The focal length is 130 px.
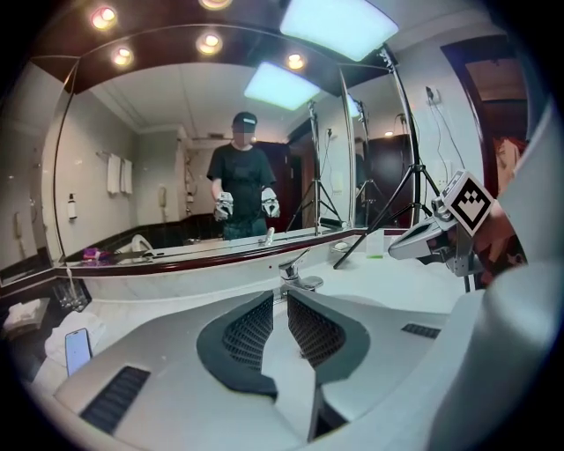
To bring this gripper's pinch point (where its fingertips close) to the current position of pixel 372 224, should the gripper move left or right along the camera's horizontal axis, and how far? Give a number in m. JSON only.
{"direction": "right", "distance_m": 0.334}

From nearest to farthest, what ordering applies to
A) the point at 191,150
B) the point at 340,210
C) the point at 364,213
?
the point at 364,213 < the point at 340,210 < the point at 191,150

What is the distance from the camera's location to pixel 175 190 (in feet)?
4.57

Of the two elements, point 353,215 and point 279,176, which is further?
point 279,176

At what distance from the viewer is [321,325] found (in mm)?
68

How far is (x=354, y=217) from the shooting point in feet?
3.06

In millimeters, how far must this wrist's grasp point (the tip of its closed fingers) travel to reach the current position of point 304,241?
416

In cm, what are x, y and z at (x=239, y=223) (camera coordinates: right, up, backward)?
(-34.2, 0.5, -106.7)

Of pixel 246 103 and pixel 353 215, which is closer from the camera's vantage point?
pixel 353 215

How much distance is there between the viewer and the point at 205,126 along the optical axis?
4.718 ft

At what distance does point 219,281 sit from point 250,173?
0.88 meters

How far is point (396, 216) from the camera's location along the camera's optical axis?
39.6cm

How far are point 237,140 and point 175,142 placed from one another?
1113 millimetres

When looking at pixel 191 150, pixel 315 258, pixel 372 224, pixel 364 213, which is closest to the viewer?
pixel 372 224

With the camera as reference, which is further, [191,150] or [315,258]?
[191,150]

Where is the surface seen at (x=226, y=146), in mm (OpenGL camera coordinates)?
(-443, 638, -964)

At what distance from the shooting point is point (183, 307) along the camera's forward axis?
31.0 cm

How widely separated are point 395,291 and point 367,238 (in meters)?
0.31

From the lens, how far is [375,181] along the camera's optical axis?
779 millimetres

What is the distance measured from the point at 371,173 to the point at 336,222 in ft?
1.55

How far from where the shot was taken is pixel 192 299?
0.35m

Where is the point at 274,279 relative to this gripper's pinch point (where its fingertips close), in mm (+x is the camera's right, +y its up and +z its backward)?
(-31, -155, -362)

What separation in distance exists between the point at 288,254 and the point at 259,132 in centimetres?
182.5

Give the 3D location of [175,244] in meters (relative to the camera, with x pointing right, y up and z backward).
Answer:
(-1.380, -0.272, -1.476)

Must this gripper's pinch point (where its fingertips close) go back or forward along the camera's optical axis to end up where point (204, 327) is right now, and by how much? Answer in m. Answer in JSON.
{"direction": "back", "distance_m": 0.056}

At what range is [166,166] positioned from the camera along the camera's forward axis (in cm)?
127.5

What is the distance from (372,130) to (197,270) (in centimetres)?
126.1
